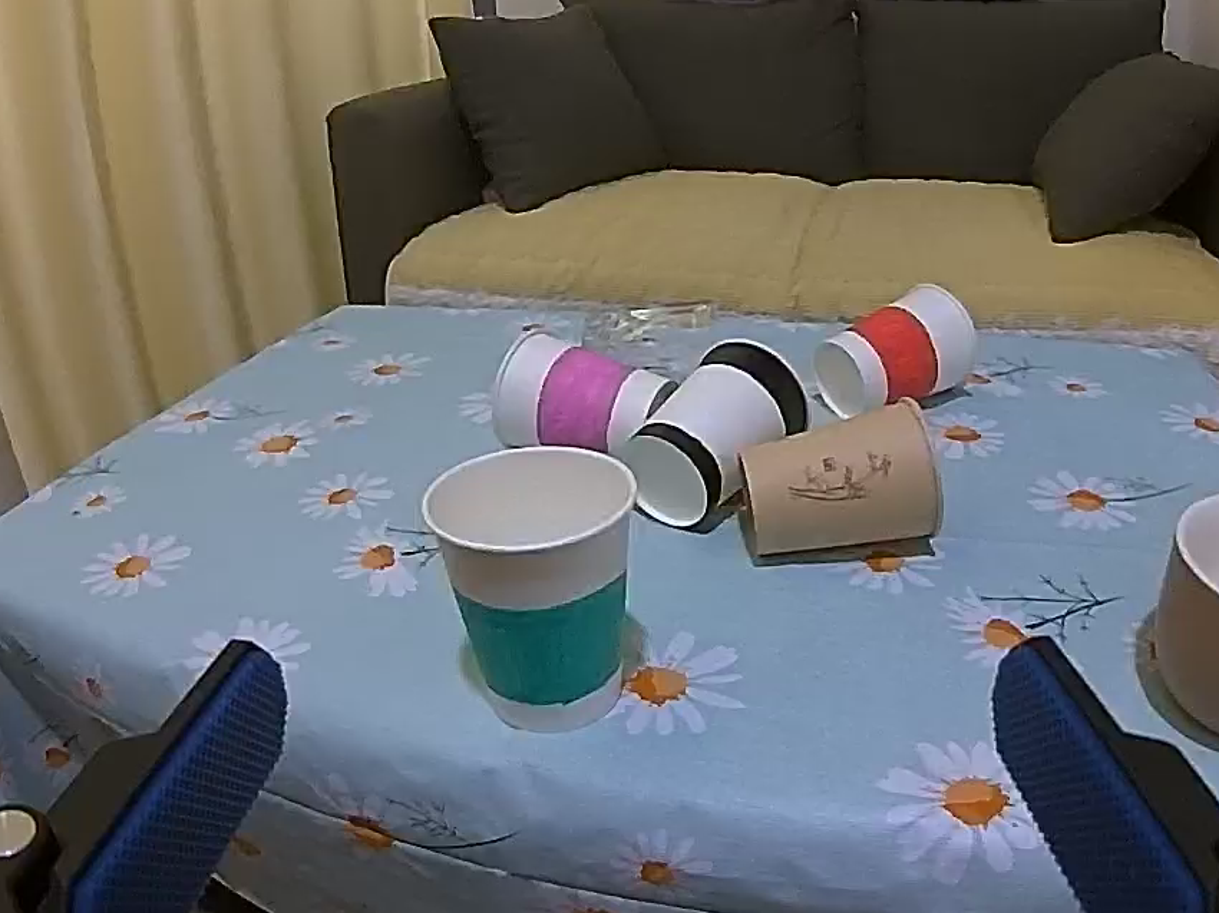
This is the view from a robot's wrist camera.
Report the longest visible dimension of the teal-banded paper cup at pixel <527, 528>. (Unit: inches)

I'd guess 3.8 inches.

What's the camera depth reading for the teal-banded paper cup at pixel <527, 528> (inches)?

The depth is 11.9 inches.

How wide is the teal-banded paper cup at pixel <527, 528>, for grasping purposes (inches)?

roughly 2.4 inches

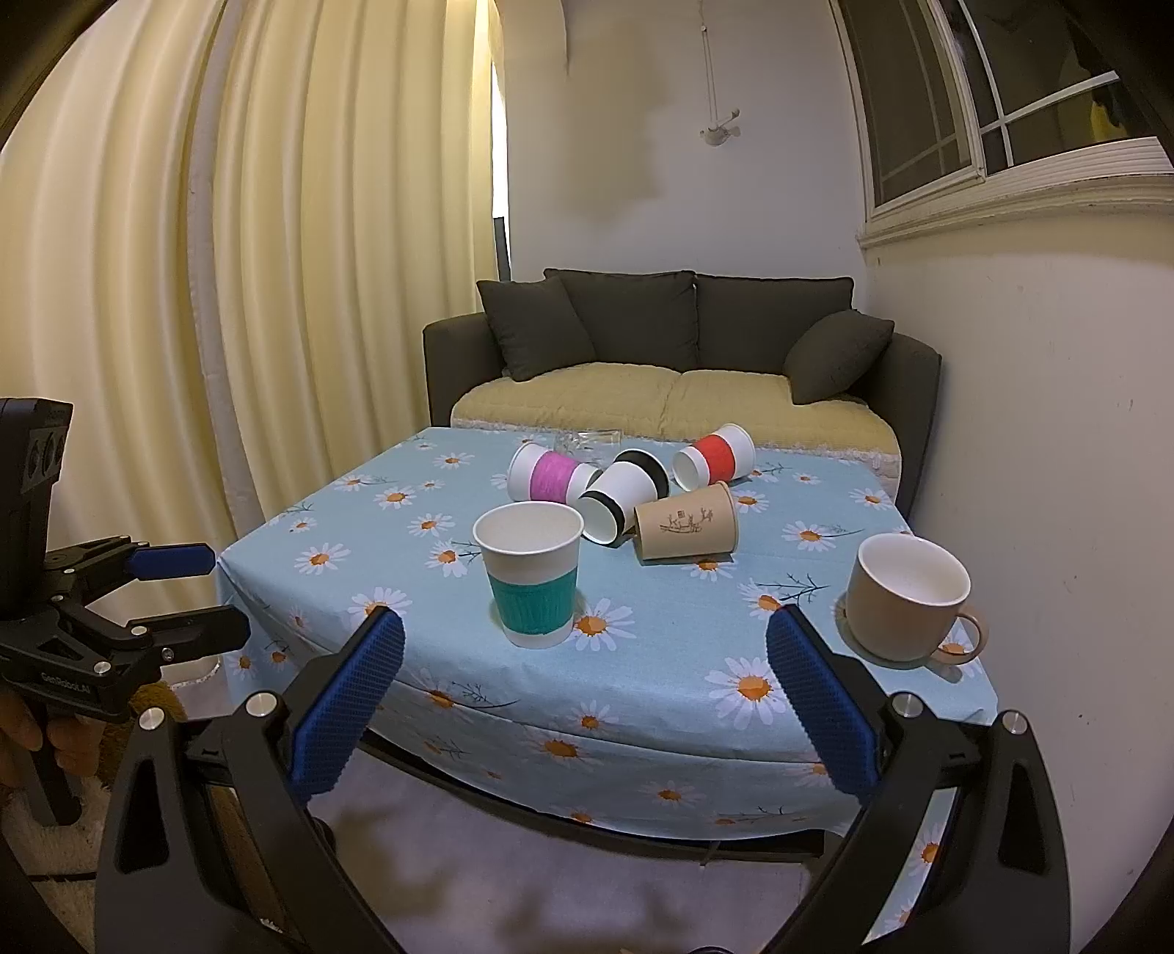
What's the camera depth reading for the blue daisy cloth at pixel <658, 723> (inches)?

The depth is 10.6 inches.

